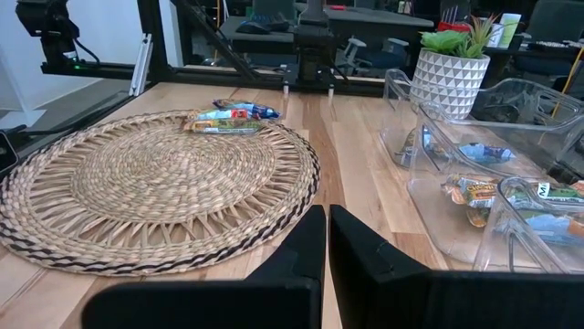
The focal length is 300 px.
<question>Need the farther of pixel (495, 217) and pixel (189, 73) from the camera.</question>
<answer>Pixel (189, 73)</answer>
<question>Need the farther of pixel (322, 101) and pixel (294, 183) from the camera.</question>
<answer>Pixel (322, 101)</answer>
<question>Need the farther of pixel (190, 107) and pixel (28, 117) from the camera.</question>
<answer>Pixel (28, 117)</answer>
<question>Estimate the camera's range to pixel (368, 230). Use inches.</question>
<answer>3.2 inches</answer>
